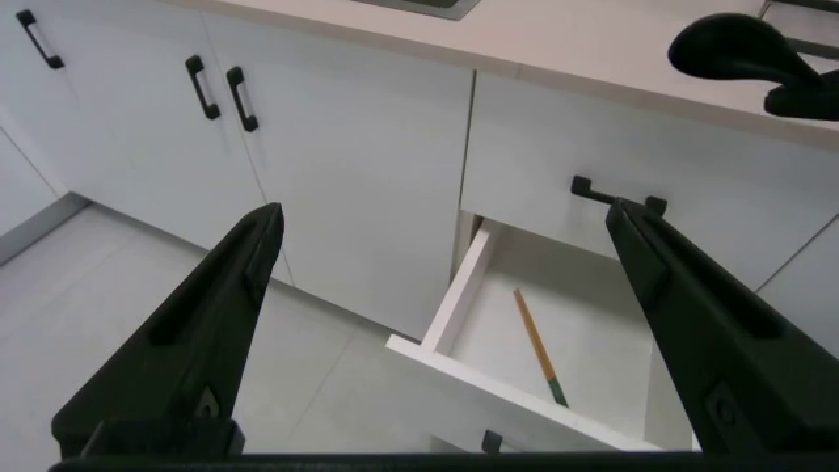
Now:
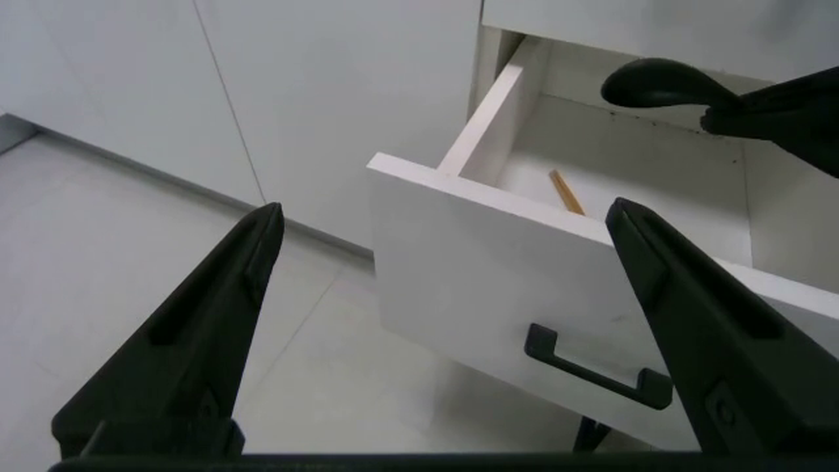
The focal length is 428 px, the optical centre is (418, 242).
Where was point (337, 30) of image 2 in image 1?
[359, 194]
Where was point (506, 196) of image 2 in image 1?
[470, 374]
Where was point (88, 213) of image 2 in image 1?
[140, 279]
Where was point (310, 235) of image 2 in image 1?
[327, 303]
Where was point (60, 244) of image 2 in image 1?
[120, 308]
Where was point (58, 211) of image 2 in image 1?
[115, 278]
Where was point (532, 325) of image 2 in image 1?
[487, 431]
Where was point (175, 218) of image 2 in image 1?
hidden
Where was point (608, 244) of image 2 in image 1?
[525, 410]
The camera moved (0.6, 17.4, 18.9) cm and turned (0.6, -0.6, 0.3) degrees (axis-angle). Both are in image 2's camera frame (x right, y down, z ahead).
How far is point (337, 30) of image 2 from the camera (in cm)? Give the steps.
Match in image 1: (359, 194)
Lens distortion: small
Corrected for the turn = (359, 194) rotated by (-0.6, 0.6, -0.3) degrees = (363, 199)
Disparity in y = 199 − 30 = 169 px
Pixels from centre = 199 − 242 = -43 px
Depth = (focal length × move down − pixels from centre × move ahead) / disparity = (428 × 17.4 − (-43) × 18.9) / 169 = (7447.2 − (-812.7)) / 169 = 8259.9 / 169 = 48.9 cm
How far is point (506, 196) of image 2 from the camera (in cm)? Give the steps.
Match in image 1: (470, 374)
Lens distortion: small
Corrected for the turn = (470, 374) rotated by (-0.6, 0.6, -0.3) degrees = (475, 379)
Disparity in y = 379 − 196 = 183 px
Pixels from centre = 379 − 242 = 137 px
Depth = (focal length × move down − pixels from centre × move ahead) / disparity = (428 × 17.4 − 137 × 18.9) / 183 = (7447.2 − 2589.3) / 183 = 4857.9 / 183 = 26.5 cm
